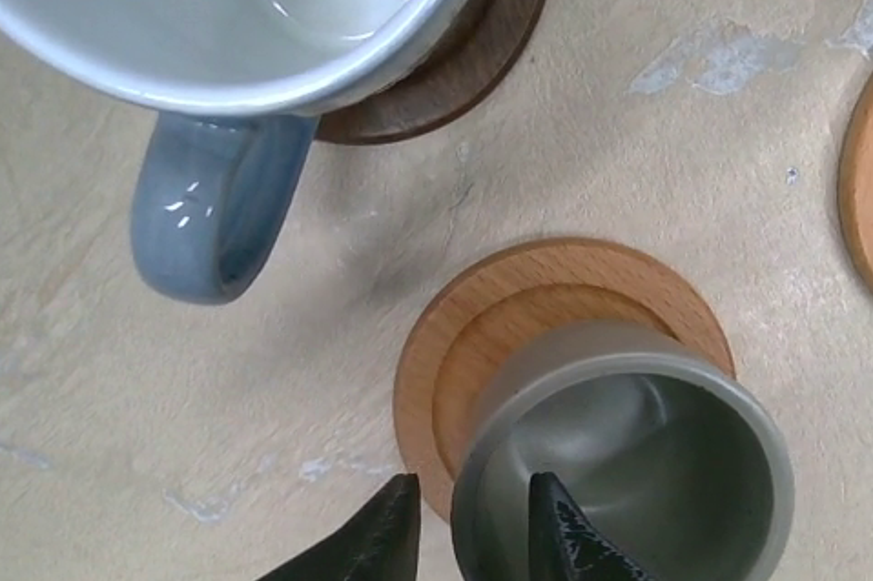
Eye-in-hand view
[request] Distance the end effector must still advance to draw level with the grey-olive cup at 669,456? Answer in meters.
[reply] 0.023 meters.
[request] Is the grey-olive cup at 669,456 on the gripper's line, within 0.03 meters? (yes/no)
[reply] No.
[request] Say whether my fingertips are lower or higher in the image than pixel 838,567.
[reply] Higher.
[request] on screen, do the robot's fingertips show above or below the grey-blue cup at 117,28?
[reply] Below.
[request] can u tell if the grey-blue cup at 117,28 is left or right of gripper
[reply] Left.
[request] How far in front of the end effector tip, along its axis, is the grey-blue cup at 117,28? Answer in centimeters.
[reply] 1.5 centimeters.
